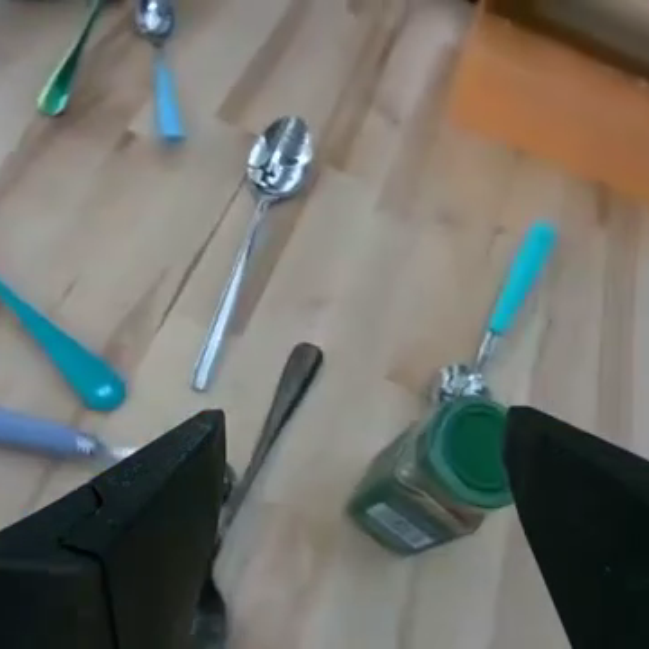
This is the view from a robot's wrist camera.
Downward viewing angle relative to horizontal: 58 deg
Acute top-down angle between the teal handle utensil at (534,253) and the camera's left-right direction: 60 deg
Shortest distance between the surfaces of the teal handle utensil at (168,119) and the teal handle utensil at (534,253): 22.7 cm
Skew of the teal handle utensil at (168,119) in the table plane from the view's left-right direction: 78 deg
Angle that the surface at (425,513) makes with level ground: 87 deg
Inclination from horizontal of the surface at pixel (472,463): 4 deg
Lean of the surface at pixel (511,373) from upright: 90 deg
